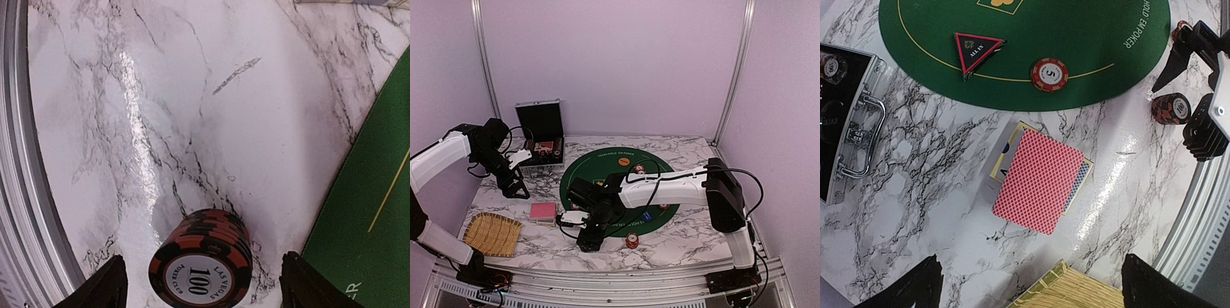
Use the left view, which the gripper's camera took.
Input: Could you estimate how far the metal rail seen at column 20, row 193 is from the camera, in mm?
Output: 126 millimetres or so.
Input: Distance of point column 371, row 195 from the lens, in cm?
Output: Depth: 10.4 centimetres.
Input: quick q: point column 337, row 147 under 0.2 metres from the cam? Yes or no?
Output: Yes.
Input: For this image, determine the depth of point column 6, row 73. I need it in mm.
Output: The depth is 114 millimetres.
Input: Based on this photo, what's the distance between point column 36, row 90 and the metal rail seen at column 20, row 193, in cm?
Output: That's roughly 7.3 centimetres.
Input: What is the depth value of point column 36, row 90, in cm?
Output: It's 11.3 centimetres away.
